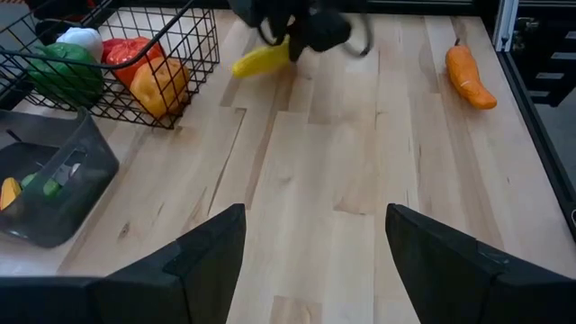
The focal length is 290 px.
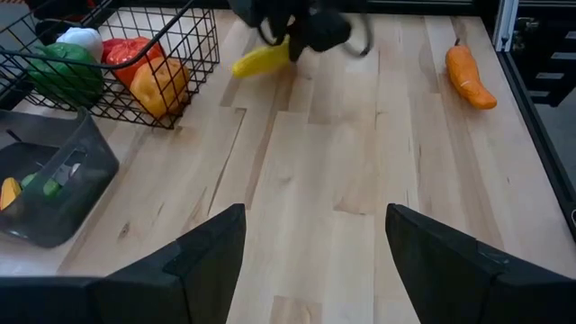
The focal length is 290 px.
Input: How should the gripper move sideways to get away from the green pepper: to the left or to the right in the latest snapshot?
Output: right
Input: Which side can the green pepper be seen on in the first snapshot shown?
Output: left
